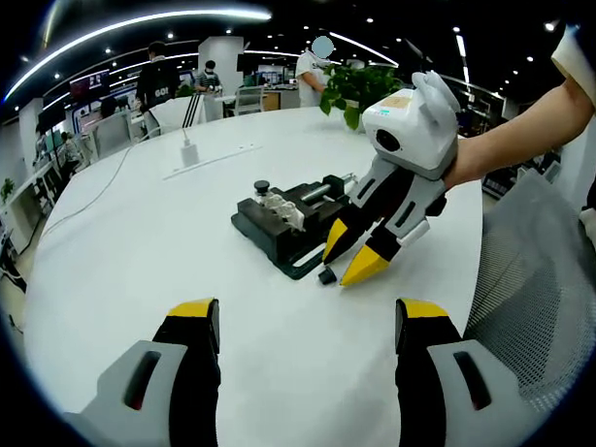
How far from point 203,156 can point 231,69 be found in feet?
17.525

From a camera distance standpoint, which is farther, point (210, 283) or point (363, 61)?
point (363, 61)

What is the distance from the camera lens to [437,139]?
0.117 meters

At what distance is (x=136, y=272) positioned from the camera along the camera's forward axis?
0.193 metres

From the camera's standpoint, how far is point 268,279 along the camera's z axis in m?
0.206

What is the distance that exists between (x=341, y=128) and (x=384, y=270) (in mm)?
736

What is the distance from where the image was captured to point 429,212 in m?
0.152

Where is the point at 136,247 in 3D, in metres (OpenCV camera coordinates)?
(-0.230, 0.037, 0.225)

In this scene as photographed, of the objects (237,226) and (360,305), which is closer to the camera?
(360,305)

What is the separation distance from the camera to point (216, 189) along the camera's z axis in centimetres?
35.1

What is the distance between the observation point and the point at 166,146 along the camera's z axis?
1.993 feet

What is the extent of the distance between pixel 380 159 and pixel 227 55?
589.8 centimetres

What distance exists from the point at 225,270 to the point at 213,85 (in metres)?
4.381

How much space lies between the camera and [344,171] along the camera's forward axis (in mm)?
425

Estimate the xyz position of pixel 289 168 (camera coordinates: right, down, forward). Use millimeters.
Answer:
(-18, -117, 426)

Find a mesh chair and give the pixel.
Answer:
(539,280)

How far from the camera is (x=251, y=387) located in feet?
0.389

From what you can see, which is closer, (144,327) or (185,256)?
(144,327)
